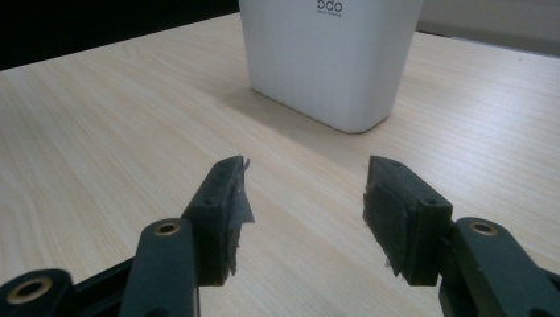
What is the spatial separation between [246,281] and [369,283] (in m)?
0.060

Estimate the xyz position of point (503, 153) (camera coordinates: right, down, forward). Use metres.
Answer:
(0.167, -0.003, 0.212)

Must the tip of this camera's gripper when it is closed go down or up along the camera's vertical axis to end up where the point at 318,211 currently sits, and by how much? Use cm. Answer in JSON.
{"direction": "down", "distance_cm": 2.6}

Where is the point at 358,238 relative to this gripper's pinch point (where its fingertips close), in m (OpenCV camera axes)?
(0.035, 0.038, 0.047)

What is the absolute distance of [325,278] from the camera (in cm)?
14.2

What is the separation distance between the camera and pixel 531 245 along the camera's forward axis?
0.154 metres

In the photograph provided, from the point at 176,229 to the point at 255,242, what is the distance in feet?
0.324

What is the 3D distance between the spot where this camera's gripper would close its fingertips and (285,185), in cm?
8.2

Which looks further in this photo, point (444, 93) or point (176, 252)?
point (444, 93)

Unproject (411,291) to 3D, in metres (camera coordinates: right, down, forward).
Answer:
(0.063, 0.063, 0.136)

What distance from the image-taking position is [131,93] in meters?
0.308

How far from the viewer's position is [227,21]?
51.6 cm

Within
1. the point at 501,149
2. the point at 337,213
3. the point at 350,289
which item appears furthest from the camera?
the point at 501,149

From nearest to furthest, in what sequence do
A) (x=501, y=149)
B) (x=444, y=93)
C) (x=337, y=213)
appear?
(x=337, y=213), (x=501, y=149), (x=444, y=93)

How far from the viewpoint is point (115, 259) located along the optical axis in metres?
0.154

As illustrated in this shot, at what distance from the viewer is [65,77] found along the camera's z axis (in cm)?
34.6

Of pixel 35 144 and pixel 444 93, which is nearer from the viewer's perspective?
pixel 35 144

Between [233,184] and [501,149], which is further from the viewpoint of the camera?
[501,149]

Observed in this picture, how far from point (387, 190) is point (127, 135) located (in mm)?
231

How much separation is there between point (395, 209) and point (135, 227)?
0.151 metres

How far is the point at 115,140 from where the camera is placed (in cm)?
24.0

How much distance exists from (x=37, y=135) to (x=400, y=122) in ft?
1.045

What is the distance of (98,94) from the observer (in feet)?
1.012

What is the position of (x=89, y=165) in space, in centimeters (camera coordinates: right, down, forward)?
(-14.4, 0.6, 21.6)

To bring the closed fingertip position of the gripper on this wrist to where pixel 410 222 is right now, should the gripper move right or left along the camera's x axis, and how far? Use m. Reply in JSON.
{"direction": "right", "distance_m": 0.025}

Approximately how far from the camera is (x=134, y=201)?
18.6 cm
